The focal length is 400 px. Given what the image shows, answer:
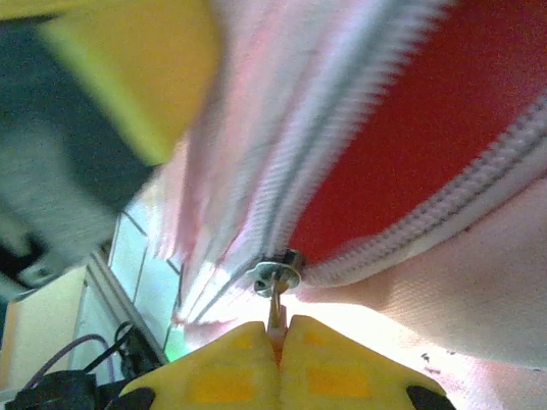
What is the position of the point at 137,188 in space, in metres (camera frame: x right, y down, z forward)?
(-0.031, -0.004, 0.091)

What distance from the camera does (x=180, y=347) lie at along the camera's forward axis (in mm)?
445

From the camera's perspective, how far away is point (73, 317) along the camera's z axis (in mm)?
713

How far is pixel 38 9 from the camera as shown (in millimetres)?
77

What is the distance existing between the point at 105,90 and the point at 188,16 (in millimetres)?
27

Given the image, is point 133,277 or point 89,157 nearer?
point 89,157

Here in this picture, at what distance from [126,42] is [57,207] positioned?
0.039m

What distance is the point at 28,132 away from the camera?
7.7cm

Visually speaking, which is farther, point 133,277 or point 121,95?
point 133,277

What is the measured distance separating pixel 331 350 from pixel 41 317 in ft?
2.433

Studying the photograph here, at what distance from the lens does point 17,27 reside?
0.220ft

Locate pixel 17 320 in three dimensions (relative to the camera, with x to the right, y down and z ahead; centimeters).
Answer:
(-41.9, 19.0, 65.3)

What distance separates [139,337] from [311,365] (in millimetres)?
492

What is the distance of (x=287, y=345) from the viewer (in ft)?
0.257

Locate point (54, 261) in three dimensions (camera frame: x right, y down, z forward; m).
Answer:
(-0.054, 0.014, 0.099)

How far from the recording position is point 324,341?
8.0cm

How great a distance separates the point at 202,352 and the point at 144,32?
0.064 m

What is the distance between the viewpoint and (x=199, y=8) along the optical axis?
0.298ft

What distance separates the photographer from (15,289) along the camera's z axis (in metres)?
0.100

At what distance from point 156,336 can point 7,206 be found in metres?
0.440

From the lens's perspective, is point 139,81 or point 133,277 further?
point 133,277
